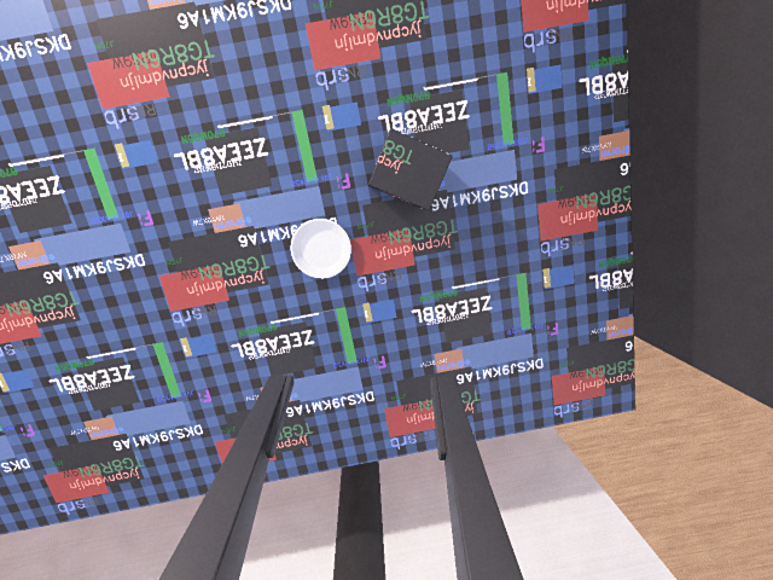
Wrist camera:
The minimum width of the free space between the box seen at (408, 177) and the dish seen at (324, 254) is 2in.
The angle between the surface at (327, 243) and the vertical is 90°.
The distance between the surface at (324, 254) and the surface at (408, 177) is 5in.
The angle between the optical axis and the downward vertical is 14°.
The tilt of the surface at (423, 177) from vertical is 90°.
